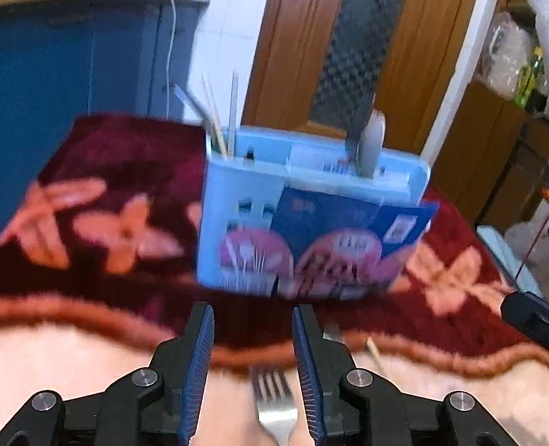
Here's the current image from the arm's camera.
Q1. What's the camera's distance to point (40, 281)? (in m)
A1. Roughly 0.213m from the viewpoint.

Q2. What's the camera's distance to point (58, 246)? (in m)
A2. Roughly 0.262m from the viewpoint.

Q3. What's the camera's distance to point (36, 95)? (in m)
A3. Roughly 0.564m from the viewpoint.

Q4. What's the camera's distance to point (419, 403)? (in m)
A4. Roughly 0.073m from the viewpoint.

Q5. What's the camera's distance to point (124, 109)? (in m)
A5. Roughly 0.993m from the viewpoint.

Q6. What's the camera's distance to point (345, 171)? (in m)
A6. Roughly 0.283m from the viewpoint.

